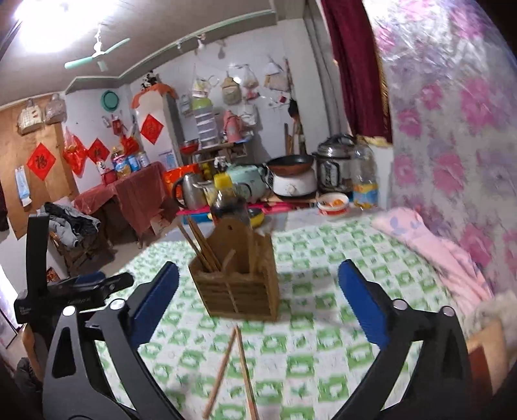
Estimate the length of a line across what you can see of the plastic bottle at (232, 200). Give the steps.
True size ≈ 6.4 cm
Opposite edges: (211, 204), (244, 198)
Size in pixels = √((244 − 211)² + (204 − 198)²) = 34 px
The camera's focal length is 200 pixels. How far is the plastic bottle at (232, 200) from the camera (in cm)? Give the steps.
Depth = focal length × true size ÷ size in pixels = 200 × 6.4 ÷ 34 = 37.6 cm
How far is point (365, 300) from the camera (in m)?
0.075
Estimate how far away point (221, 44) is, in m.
1.937
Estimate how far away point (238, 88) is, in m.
2.161
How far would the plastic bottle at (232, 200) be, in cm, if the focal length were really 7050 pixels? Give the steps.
Depth = focal length × true size ÷ size in pixels = 7050 × 6.4 ÷ 34 = 1327.1 cm
